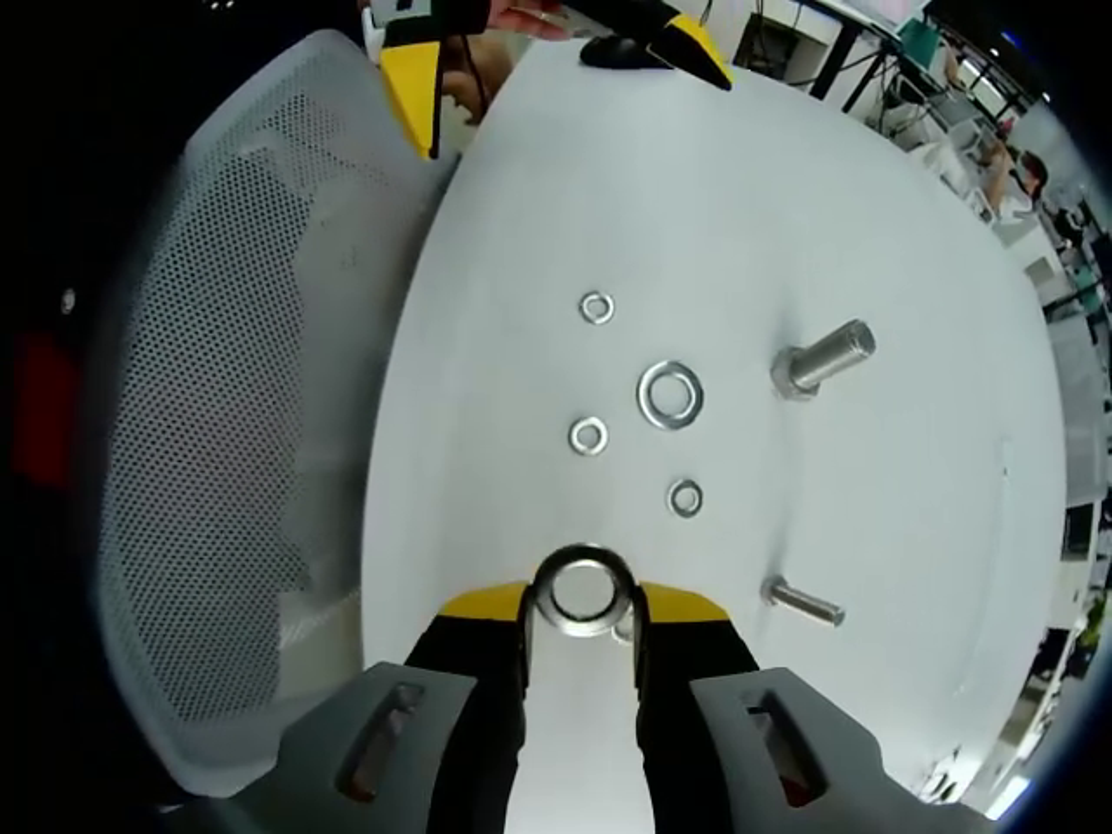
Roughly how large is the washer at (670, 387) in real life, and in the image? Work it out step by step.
Actual size ≈ 3.7 cm
Edge pixels: (670, 360), (670, 430)
Apparent size = 430 − 360 = 70 px
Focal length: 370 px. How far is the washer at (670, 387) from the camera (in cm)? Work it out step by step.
Distance from the camera = focal length × actual size ÷ apparent size = 370 × 3.7 ÷ 70 = 19.6 cm
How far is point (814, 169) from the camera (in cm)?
22.1
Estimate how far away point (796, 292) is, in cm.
19.6
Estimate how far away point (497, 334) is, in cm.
18.9
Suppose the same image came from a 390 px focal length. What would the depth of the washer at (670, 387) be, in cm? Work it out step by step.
Distance from the camera = focal length × actual size ÷ apparent size = 390 × 3.7 ÷ 70 = 20.6 cm
